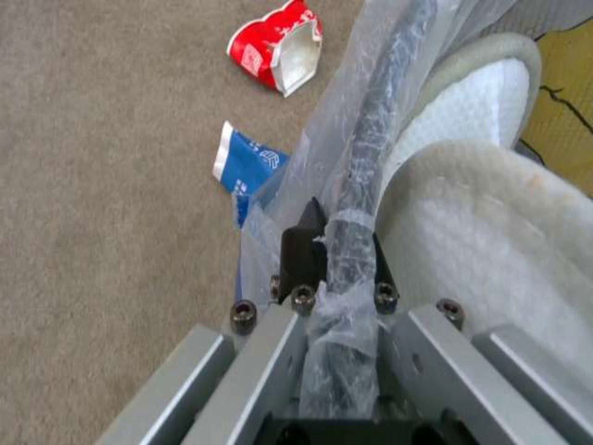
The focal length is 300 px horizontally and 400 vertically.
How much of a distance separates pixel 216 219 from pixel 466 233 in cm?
32.7

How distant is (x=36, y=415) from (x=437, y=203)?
396 mm

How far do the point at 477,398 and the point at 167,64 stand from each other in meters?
0.52

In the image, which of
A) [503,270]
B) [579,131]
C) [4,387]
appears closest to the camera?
[503,270]

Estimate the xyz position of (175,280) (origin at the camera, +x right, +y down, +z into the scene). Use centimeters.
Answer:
(-15.0, 5.1, 36.6)

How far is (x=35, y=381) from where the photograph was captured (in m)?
0.31

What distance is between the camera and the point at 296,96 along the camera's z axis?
1.615ft

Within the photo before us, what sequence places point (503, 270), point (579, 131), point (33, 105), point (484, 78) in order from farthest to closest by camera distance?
point (33, 105) → point (579, 131) → point (484, 78) → point (503, 270)

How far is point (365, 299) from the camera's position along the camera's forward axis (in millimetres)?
99

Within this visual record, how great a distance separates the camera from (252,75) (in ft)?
1.61

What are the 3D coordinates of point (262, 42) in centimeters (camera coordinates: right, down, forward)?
(-5.7, -21.5, 47.3)

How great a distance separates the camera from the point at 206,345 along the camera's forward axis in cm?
8.1

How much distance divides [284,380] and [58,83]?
20.61 inches

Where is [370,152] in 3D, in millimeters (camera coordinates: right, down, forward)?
(26, -20, 109)

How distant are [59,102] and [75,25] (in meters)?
0.12

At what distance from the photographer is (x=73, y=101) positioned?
42.3 centimetres

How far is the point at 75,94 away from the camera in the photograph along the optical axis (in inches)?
16.84

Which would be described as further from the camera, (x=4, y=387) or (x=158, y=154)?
(x=158, y=154)

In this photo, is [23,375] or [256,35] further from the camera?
[256,35]

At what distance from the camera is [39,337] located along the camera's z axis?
12.61 inches

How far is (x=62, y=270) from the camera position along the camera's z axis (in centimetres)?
34.5

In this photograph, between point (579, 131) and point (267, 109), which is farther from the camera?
point (267, 109)

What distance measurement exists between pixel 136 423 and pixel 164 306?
12.56 inches
